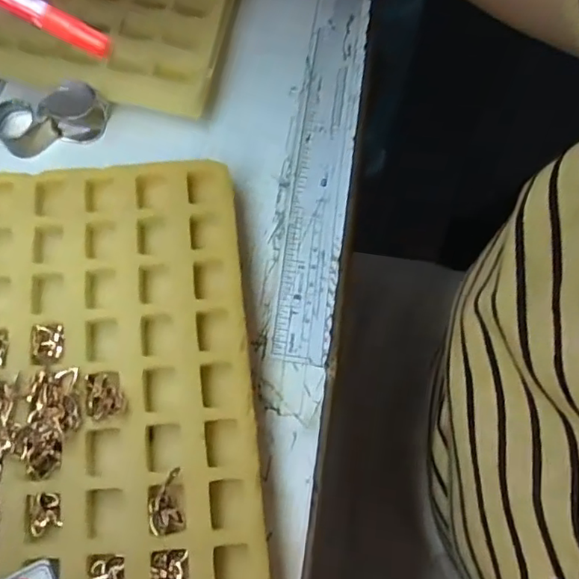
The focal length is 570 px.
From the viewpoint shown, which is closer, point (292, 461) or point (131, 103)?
point (292, 461)

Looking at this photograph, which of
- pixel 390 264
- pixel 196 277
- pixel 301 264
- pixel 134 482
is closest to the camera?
pixel 134 482

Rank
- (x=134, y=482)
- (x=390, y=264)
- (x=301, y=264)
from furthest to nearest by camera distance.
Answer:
(x=390, y=264), (x=301, y=264), (x=134, y=482)

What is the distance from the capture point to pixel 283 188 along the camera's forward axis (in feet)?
1.039

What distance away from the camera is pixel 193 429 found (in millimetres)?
251

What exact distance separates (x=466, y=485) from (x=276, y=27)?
0.894 feet

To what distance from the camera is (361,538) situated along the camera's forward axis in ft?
1.624

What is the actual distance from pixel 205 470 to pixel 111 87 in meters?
0.205

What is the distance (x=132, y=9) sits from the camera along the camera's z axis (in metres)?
0.314

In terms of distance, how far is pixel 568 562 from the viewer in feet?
0.735

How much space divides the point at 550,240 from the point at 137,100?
217mm

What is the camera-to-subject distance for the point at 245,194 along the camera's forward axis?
311 mm

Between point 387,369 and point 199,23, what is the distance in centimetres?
33.6

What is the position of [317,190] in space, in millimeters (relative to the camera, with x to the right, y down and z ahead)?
(15, -55, 319)

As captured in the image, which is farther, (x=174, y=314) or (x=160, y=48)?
(x=160, y=48)

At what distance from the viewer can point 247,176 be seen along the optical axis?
0.317 m

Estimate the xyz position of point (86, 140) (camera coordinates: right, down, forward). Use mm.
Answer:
(-115, -85, 312)

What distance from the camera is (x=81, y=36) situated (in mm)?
198

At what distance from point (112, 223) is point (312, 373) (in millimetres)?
124

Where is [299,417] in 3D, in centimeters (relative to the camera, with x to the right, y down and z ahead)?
(0.4, 6.1, 27.7)

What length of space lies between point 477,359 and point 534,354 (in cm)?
3.4

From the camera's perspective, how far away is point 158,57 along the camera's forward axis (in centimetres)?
30.9

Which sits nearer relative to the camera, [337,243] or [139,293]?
[139,293]
